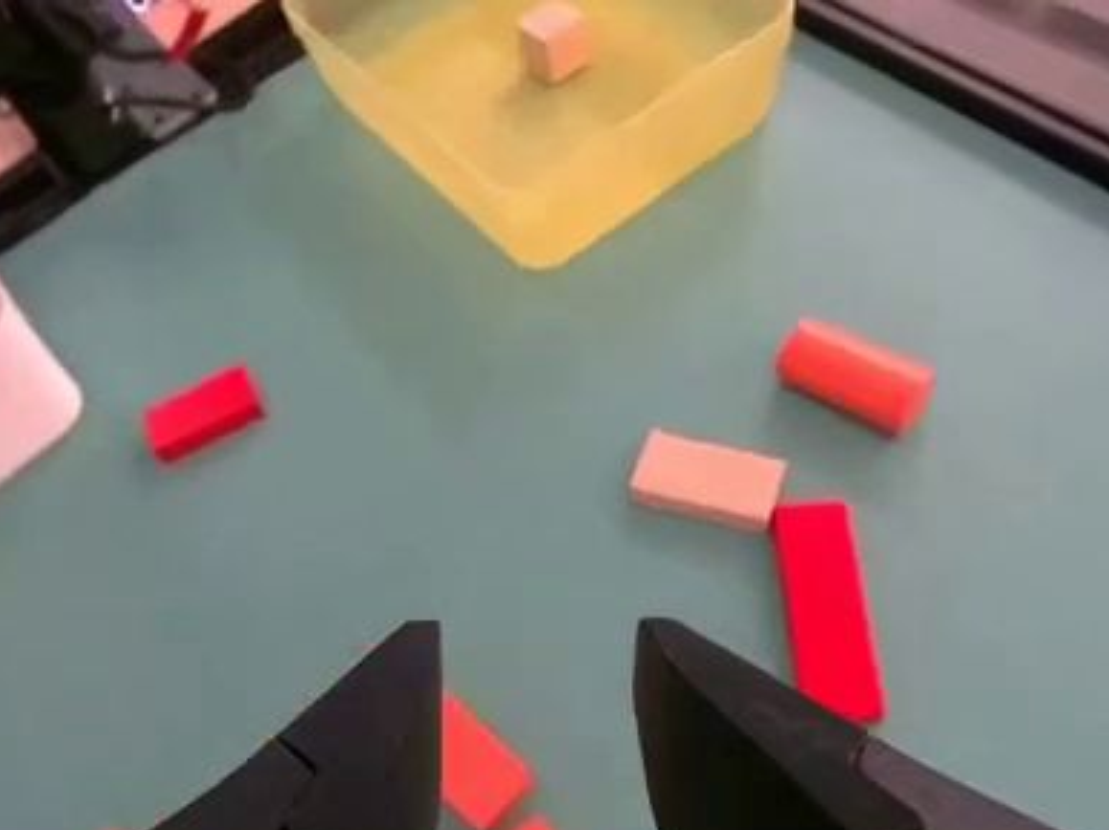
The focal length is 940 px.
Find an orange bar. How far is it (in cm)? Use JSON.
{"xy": [863, 377], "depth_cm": 40.1}
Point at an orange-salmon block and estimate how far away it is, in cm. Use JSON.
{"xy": [696, 478], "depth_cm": 40.6}
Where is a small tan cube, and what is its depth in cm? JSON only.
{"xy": [550, 67], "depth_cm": 55.4}
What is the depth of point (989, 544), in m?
0.377
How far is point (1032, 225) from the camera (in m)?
0.445
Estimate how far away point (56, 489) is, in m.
0.507
